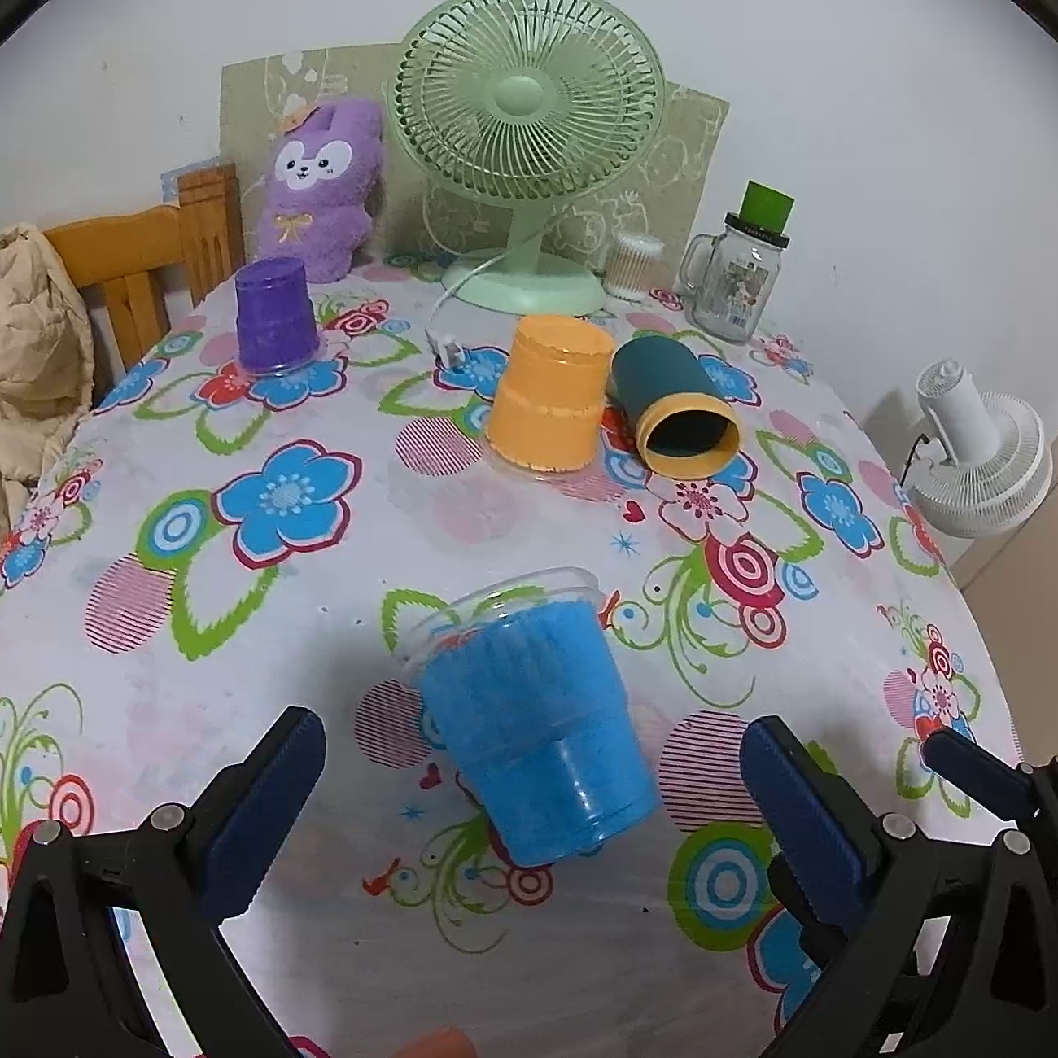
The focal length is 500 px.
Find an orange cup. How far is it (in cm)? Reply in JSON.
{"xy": [544, 424], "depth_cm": 25.7}
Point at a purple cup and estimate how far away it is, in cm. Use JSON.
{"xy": [277, 313], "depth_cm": 28.8}
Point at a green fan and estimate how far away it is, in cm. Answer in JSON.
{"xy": [525, 137], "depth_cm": 27.4}
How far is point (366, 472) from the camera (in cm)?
27.0
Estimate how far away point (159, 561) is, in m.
0.211
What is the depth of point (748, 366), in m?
0.453
